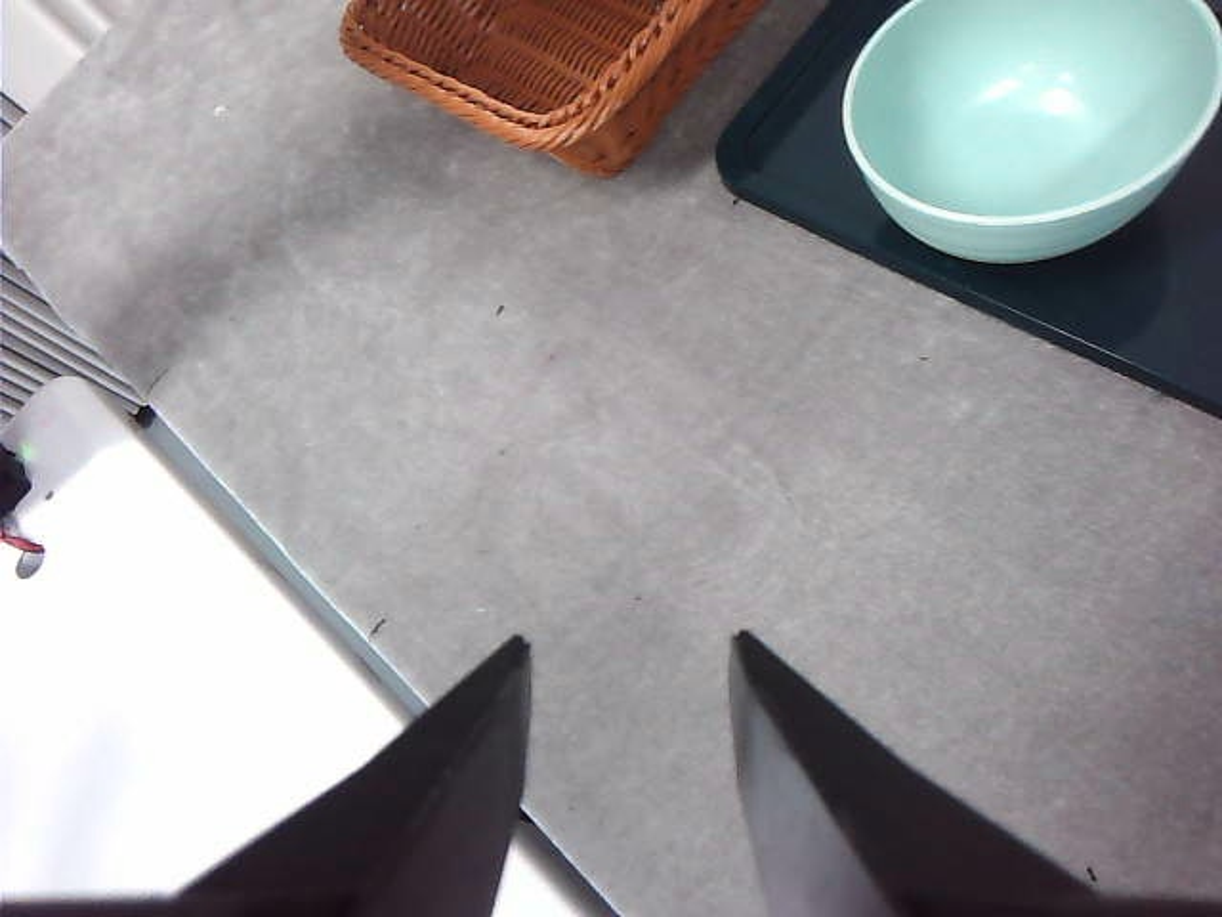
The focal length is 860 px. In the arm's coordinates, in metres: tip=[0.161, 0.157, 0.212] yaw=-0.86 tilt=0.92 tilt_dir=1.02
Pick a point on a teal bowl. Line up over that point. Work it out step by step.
Teal bowl: pixel (1016, 128)
Where the gripper would land: (846, 808)
Offset right in the picture ≈ 0.100 m
Offset up in the picture ≈ 0.252 m
Picture right, in the arm's axes = (cos(yaw), sin(yaw)) = (cos(-0.86), sin(-0.86)) = (0.652, -0.758)
Picture up, in the arm's axes = (-sin(yaw), cos(yaw)) = (0.758, 0.652)
Move = offset right × picture right + offset up × picture up = 0.100 × (0.652, -0.758) + 0.252 × (0.758, 0.652) = (0.256, 0.089) m
Target = tip + move = (0.161, 0.157) + (0.256, 0.089) = (0.417, 0.246) m
Distance to move = √(0.256² + 0.089²) = 0.271 m
Already lined up (within 0.02 m)? 0.271 ≥ 0.02, so no
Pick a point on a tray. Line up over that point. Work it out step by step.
Tray: pixel (1131, 300)
Where the gripper would land: (846, 808)
Offset right in the picture ≈ 0.121 m
Offset up in the picture ≈ 0.165 m
Picture right, in the arm's axes = (cos(yaw), sin(yaw)) = (cos(-0.86), sin(-0.86)) = (0.652, -0.758)
Picture up, in the arm's axes = (-sin(yaw), cos(yaw)) = (0.758, 0.652)
Move = offset right × picture right + offset up × picture up = 0.121 × (0.652, -0.758) + 0.165 × (0.758, 0.652) = (0.204, 0.016) m
Target = tip + move = (0.161, 0.157) + (0.204, 0.016) = (0.365, 0.173) m
Distance to move = √(0.204² + 0.016²) = 0.205 m
Already lined up (within 0.02 m)? 0.205 ≥ 0.02, so no
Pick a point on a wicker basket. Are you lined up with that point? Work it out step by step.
Wicker basket: pixel (604, 90)
Where the gripper would land: (846, 808)
Offset right in the picture ≈ -0.056 m
Offset up in the picture ≈ 0.272 m
Picture right, in the arm's axes = (cos(yaw), sin(yaw)) = (cos(-0.86), sin(-0.86)) = (0.652, -0.758)
Picture up, in the arm's axes = (-sin(yaw), cos(yaw)) = (0.758, 0.652)
Move = offset right × picture right + offset up × picture up = -0.056 × (0.652, -0.758) + 0.272 × (0.758, 0.652) = (0.170, 0.220) m
Target = tip + move = (0.161, 0.157) + (0.170, 0.220) = (0.331, 0.377) m
Distance to move = √(0.170² + 0.220²) = 0.278 m
Lined up (within 0.02 m)? 0.278 ≥ 0.02, so no
